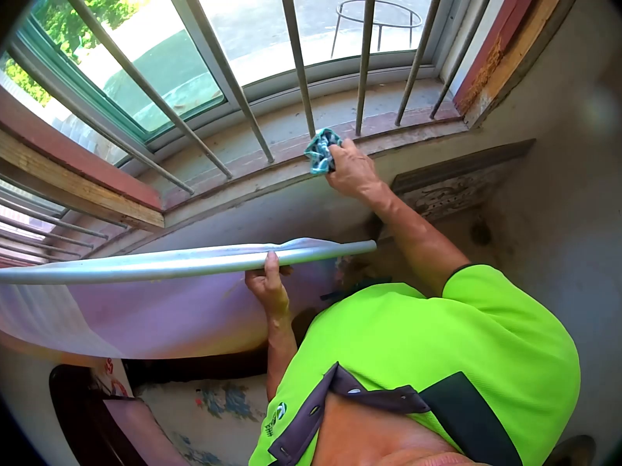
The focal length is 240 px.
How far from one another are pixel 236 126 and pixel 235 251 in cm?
37.3

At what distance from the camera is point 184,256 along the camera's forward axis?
0.368m

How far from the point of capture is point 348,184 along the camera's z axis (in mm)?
416

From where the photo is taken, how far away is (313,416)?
17.1 cm

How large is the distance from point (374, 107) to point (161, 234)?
66.9cm

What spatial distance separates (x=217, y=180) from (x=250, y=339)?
0.716 metres

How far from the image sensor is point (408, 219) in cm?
38.1

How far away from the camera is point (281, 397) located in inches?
9.52

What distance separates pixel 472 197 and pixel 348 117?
103.5 cm

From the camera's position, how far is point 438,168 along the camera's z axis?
0.745 metres

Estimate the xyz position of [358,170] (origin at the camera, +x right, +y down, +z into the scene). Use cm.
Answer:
(8.4, -11.2, 41.5)

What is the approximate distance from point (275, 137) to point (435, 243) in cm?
45.1

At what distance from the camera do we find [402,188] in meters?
0.829

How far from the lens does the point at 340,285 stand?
2.050 ft

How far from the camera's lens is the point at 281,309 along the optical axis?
1.364ft

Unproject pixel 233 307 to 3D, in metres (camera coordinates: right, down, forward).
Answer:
(-0.215, 0.206, 0.616)

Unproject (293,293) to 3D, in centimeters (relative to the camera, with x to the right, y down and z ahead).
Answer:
(-7.9, 27.2, 105.7)
